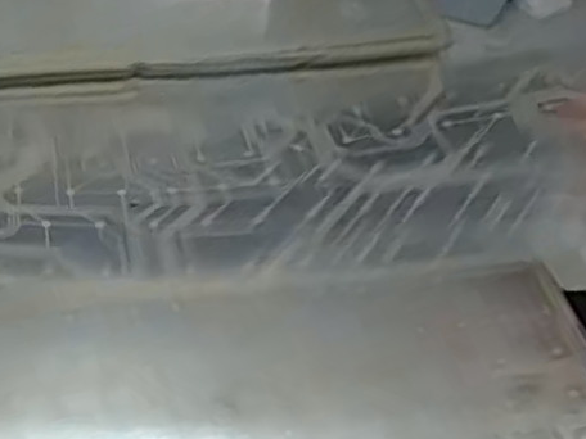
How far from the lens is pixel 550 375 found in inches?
14.85

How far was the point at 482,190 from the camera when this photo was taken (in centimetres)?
30.6

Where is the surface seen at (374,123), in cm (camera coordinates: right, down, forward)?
(2.8, -3.8, 33.3)

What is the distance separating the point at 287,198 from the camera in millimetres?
297

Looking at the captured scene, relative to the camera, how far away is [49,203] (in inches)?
10.65

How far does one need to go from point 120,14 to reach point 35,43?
0.049m

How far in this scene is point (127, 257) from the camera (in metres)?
0.259

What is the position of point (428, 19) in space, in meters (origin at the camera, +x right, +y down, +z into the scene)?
(0.064, -0.104, 0.448)

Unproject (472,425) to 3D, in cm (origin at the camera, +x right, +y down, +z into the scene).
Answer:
(6.8, 8.5, 35.7)

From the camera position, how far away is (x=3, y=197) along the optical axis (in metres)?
0.266

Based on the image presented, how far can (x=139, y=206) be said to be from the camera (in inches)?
11.05

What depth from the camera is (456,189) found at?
305 millimetres

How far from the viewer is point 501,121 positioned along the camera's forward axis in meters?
0.331
